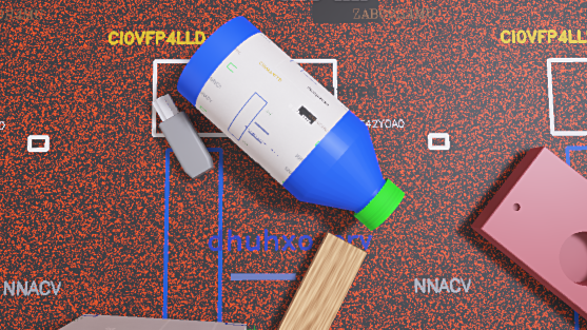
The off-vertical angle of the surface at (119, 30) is 90 degrees.
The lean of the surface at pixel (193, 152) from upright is 90 degrees.
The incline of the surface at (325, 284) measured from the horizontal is 0 degrees.
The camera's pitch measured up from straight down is 3 degrees.
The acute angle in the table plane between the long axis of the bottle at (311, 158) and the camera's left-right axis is 42 degrees.
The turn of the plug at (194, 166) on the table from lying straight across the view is 60 degrees.
